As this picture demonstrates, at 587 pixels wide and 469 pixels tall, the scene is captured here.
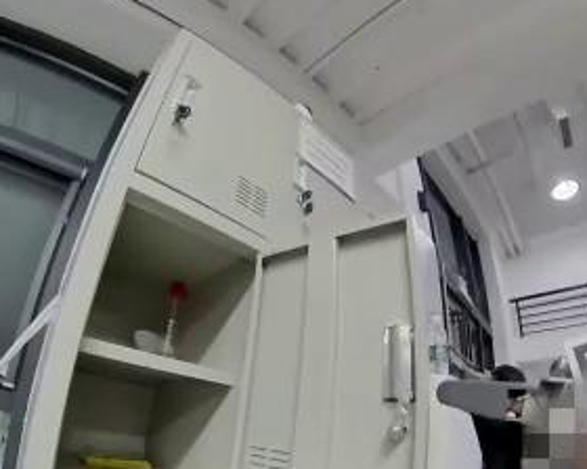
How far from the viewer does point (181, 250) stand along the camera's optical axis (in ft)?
1.90

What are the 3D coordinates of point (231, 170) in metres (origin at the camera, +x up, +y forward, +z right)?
(0.120, 0.588, -0.110)

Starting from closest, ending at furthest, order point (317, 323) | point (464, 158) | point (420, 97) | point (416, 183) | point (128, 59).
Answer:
point (317, 323) → point (128, 59) → point (420, 97) → point (416, 183) → point (464, 158)

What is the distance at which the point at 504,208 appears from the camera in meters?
5.78

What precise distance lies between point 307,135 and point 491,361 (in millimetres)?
5945

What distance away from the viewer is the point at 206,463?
41.8 centimetres

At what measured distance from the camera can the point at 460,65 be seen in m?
1.77

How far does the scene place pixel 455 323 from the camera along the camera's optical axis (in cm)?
380.3

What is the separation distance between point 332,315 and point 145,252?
0.39m

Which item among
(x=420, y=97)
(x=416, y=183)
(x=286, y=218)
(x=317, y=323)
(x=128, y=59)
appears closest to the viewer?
(x=317, y=323)

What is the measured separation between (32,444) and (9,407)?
0.73m

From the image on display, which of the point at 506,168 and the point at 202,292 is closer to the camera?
the point at 202,292

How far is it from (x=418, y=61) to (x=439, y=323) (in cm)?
146.7

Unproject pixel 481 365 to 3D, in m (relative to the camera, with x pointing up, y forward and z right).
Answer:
(-1.812, 4.354, 2.950)

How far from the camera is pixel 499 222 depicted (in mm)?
6136

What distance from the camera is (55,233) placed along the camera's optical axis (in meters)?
0.92

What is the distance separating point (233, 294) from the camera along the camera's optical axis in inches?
23.37

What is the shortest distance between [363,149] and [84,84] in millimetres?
1639

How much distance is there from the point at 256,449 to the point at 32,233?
1125 millimetres

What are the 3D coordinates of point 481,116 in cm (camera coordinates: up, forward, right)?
(69.1, 173.5, 104.0)

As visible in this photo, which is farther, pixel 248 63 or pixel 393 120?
pixel 393 120

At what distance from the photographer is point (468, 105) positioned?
170.5 cm

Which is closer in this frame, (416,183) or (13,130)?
(13,130)
